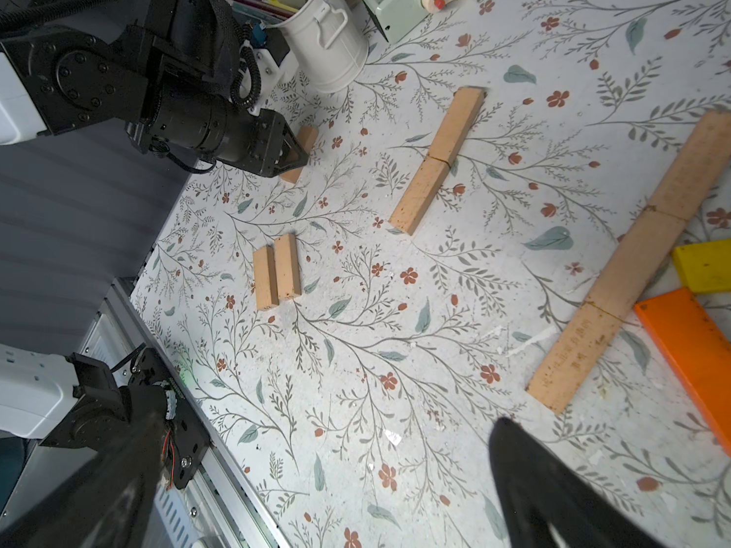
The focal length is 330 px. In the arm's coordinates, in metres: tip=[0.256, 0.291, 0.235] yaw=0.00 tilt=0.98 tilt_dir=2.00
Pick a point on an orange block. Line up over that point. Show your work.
Orange block: at (717, 377)
Spot straight below the gripper: (473, 412)
Offset right in the picture ≈ 0.142 m
Offset up in the picture ≈ 0.021 m
Picture right, in the arm's axes = (cos(yaw), sin(yaw)) = (cos(0.00), sin(0.00)) = (1.000, 0.000)
Picture up, in the arm's axes = (-sin(yaw), cos(yaw)) = (0.000, 1.000)
Move = offset right × picture right + offset up × picture up = 0.142 × (1.000, 0.000) + 0.021 × (0.000, 1.000) = (0.142, 0.021) m
Goal = tip + move = (0.256, 0.291) + (0.142, 0.021) = (0.398, 0.312) m
Distance to move = √(0.142² + 0.021²) = 0.144 m
Lined up before moving (within 0.02 m)? 0.144 ≥ 0.02, so no
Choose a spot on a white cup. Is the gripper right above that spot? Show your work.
White cup: at (320, 37)
Spot straight below the gripper: (473, 412)
Offset right in the picture ≈ -0.091 m
Offset up in the picture ≈ 0.362 m
Picture right, in the arm's axes = (cos(yaw), sin(yaw)) = (cos(0.00), sin(0.00)) = (1.000, 0.000)
Picture up, in the arm's axes = (-sin(yaw), cos(yaw)) = (0.000, 1.000)
Move = offset right × picture right + offset up × picture up = -0.091 × (1.000, 0.000) + 0.362 × (0.000, 1.000) = (-0.091, 0.362) m
Goal = tip + move = (0.256, 0.291) + (-0.091, 0.362) = (0.165, 0.653) m
Distance to move = √((-0.091)² + 0.362²) = 0.373 m
Lined up (within 0.02 m)? 0.373 ≥ 0.02, so no
